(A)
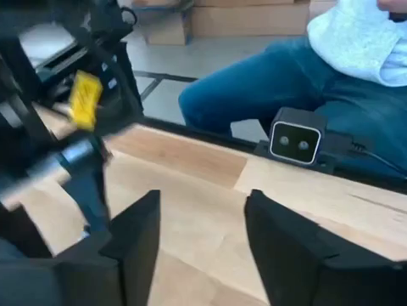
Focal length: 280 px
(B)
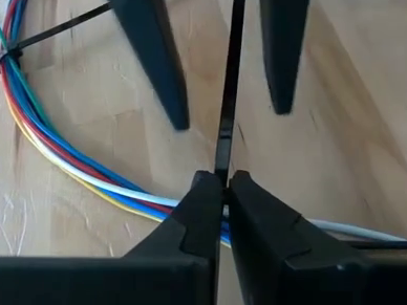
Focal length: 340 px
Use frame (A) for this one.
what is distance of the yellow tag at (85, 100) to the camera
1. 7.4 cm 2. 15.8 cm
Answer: 2
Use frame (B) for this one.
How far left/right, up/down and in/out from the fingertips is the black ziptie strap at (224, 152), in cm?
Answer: right 0.3 cm, up 0.3 cm, forward 2.4 cm
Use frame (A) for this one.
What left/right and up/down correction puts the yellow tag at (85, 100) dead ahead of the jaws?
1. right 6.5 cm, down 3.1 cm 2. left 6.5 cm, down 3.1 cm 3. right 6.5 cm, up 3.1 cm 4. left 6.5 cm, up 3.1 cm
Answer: 4
